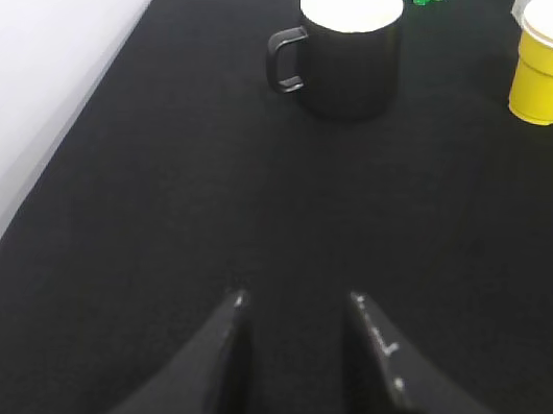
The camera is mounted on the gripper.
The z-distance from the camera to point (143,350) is 0.297 m.
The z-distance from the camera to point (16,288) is 0.328 m.
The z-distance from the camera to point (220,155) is 0.397 m.
